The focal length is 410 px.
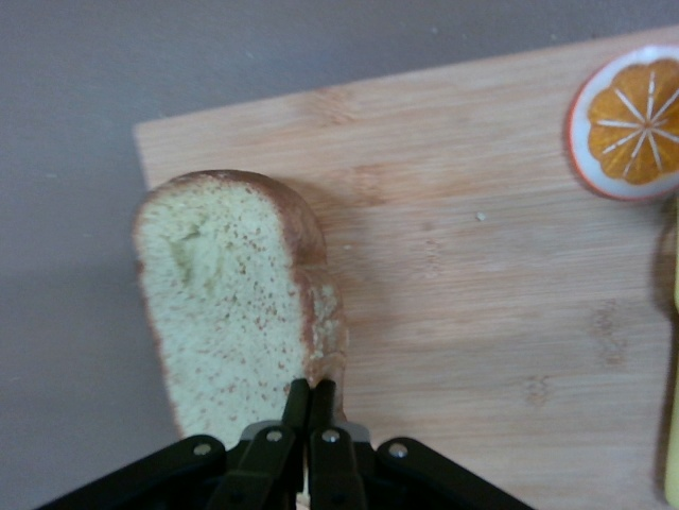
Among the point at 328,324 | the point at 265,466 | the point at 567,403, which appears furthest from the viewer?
the point at 567,403

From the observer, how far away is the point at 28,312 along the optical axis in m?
0.25

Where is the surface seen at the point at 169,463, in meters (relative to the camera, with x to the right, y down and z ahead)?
(-0.044, 0.053, 0.104)

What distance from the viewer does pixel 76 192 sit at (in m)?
0.22

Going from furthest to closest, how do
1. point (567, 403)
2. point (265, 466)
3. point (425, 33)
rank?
point (567, 403) → point (425, 33) → point (265, 466)

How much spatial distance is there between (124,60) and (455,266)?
191mm

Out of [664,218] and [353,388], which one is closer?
[664,218]

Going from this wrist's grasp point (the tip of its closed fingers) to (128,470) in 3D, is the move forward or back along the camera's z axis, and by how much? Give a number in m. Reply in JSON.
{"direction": "back", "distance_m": 0.062}

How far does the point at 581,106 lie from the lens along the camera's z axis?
0.17m

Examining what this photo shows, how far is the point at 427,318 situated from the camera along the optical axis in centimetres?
20.0

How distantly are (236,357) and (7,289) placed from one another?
18.2 centimetres

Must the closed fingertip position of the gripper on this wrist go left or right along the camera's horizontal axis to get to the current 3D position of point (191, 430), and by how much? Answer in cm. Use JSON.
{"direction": "left", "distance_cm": 5.4}

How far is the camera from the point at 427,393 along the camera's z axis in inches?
8.30

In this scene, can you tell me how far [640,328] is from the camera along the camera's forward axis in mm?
187

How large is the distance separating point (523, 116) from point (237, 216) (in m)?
0.12

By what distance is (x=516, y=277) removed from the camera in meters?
0.19

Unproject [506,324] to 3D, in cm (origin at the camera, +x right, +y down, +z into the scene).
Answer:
(7.9, 3.2, 19.6)

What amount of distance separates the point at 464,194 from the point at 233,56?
12.6cm

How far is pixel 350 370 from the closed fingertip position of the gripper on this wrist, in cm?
5.2

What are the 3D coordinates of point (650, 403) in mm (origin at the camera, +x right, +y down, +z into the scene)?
(149, 70, 196)

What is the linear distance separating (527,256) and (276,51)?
0.15 meters

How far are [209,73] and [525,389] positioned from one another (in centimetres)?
21.9

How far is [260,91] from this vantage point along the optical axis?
196mm

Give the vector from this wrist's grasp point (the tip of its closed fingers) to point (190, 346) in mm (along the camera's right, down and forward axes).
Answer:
(-52, -23, 5)

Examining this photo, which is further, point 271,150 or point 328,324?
point 271,150

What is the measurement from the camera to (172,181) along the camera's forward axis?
0.16 metres

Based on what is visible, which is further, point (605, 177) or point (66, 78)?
point (66, 78)
